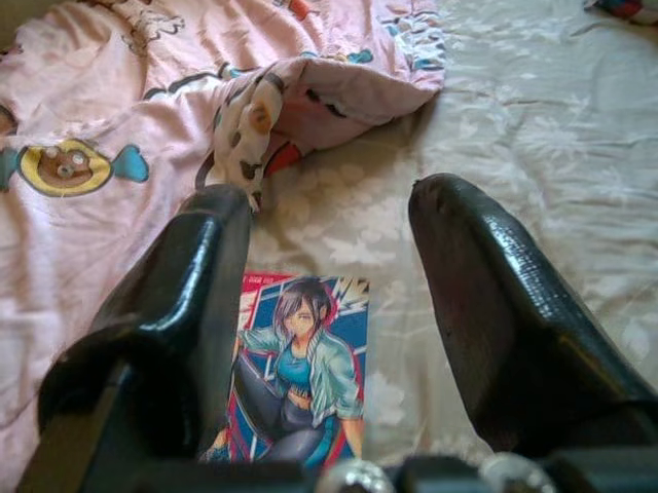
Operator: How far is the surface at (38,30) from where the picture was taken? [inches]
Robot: 25 inches.
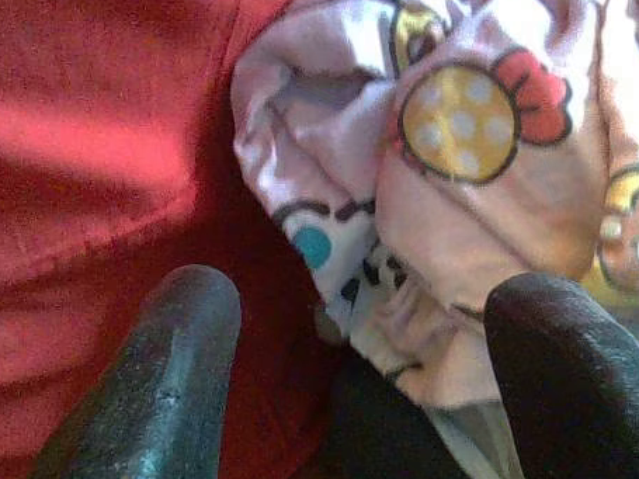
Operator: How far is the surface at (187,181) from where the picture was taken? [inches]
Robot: 13 inches.
